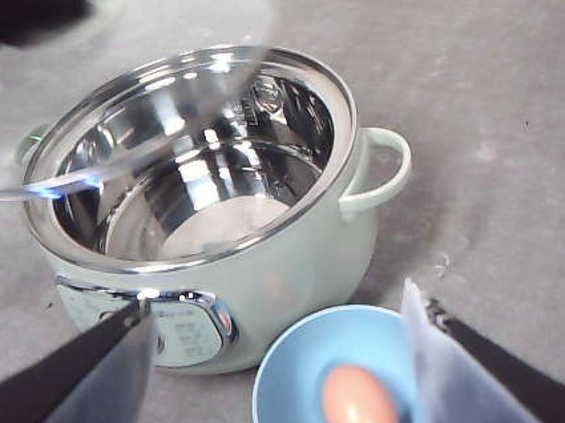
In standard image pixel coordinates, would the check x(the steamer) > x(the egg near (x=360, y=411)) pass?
no
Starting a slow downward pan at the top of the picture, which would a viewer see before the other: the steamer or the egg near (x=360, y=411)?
the steamer
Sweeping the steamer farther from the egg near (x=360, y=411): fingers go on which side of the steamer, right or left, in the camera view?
right
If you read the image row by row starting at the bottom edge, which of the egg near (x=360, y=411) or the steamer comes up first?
the egg
